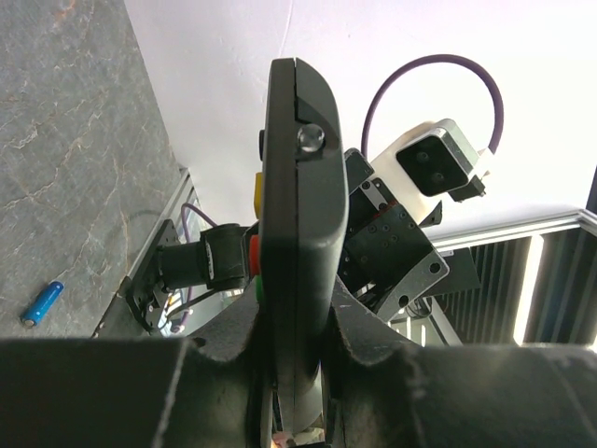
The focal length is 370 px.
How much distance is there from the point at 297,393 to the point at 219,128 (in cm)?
69.3

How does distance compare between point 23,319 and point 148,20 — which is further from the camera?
point 148,20

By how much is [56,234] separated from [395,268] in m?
0.29

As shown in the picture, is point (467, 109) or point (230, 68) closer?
point (230, 68)

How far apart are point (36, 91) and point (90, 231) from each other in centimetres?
13.8

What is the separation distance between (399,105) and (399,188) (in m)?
0.54

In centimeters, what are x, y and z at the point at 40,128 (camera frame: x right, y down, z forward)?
(-23.6, -8.6, 32.4)

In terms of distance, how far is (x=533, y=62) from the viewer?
0.73 meters

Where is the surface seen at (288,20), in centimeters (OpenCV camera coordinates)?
(-2.8, -36.8, 65.3)

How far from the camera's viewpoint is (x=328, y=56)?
69.0cm

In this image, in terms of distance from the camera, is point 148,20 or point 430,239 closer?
point 148,20

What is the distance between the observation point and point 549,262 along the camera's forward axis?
286.4 centimetres

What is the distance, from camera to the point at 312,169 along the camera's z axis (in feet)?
0.21

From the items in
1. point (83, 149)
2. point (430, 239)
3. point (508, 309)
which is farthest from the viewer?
point (508, 309)

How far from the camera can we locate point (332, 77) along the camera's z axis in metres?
0.71

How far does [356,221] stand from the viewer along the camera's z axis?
27.4 centimetres

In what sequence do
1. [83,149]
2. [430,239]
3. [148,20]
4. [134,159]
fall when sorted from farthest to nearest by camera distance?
[430,239]
[148,20]
[134,159]
[83,149]

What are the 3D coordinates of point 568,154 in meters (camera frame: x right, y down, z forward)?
(0.614, -0.163, 0.840)

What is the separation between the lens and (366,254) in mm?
262

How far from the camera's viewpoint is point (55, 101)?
0.35 meters

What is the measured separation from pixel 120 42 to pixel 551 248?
320.7cm

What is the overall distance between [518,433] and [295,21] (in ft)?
2.41

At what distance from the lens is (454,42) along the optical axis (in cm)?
69.9
